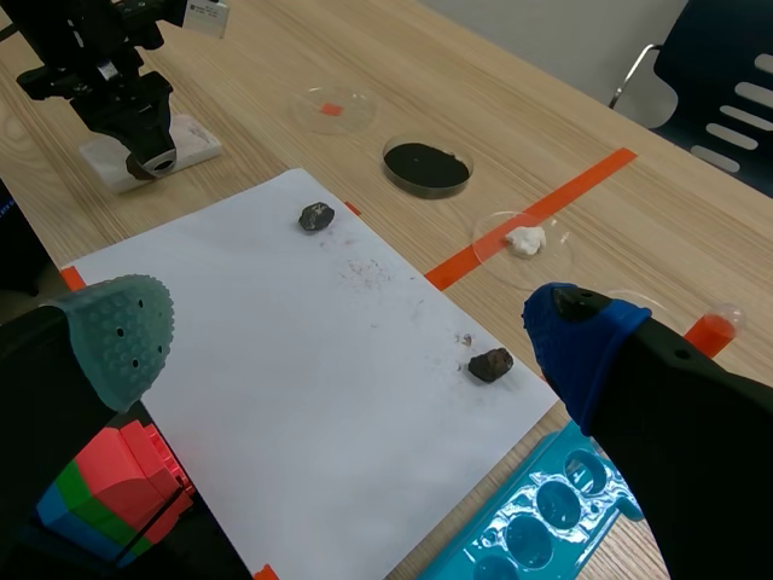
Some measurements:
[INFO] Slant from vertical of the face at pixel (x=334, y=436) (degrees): 89
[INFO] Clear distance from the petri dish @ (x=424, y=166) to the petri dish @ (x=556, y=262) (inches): 1.5
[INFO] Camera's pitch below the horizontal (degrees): 52
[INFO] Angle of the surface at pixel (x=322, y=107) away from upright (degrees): 90
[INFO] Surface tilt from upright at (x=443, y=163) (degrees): 86
